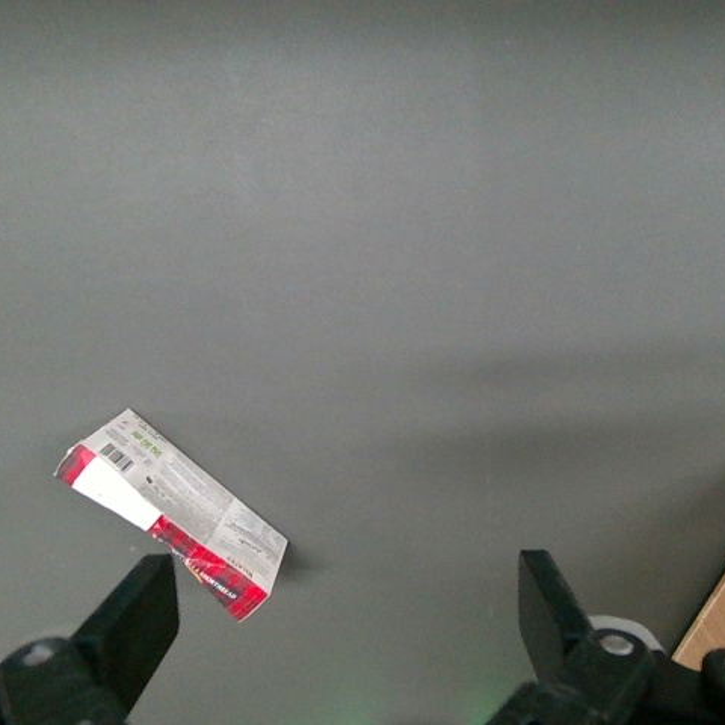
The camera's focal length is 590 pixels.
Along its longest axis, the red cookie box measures 8.4 inches.
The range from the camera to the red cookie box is 20.3 inches.
